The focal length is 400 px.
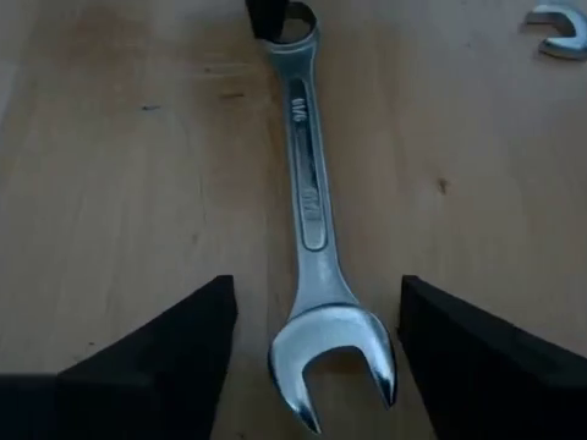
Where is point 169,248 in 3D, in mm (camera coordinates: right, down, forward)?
(-32, 8, 102)

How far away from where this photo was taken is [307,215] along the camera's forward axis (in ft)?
0.35

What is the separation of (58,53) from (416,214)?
12.4 centimetres

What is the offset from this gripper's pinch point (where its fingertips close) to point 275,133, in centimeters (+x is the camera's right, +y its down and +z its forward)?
(-1.1, -4.5, 1.2)

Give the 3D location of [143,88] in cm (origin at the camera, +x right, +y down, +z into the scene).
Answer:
(-4.7, -4.1, 12.1)

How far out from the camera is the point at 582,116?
14.2 cm

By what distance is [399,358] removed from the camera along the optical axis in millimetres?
99

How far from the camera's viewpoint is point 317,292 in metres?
0.10

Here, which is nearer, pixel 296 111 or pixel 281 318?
pixel 281 318

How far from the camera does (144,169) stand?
11.0 cm

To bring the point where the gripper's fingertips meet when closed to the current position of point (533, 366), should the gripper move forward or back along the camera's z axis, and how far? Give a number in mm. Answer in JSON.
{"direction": "back", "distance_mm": 48}

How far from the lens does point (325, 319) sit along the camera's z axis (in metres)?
0.09

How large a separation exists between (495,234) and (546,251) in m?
0.01

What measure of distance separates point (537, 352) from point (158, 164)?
98 mm

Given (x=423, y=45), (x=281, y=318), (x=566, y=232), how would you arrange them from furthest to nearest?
(x=423, y=45) → (x=566, y=232) → (x=281, y=318)

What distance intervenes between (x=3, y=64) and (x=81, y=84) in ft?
0.10

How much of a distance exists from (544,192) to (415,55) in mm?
62

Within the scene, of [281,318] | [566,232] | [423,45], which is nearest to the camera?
[281,318]

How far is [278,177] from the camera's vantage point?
11.5 cm

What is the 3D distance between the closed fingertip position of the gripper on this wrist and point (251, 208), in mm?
28

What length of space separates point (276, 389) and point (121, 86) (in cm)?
9.9

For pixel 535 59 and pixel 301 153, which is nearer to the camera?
pixel 301 153

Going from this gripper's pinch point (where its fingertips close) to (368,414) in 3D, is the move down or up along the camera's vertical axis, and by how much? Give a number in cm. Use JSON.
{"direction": "down", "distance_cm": 2.6}

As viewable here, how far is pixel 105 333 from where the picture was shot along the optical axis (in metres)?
0.09

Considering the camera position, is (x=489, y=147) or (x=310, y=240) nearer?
(x=310, y=240)

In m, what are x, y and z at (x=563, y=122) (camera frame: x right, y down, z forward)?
(0.091, -0.033, 0.138)

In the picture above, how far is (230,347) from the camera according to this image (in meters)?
0.10
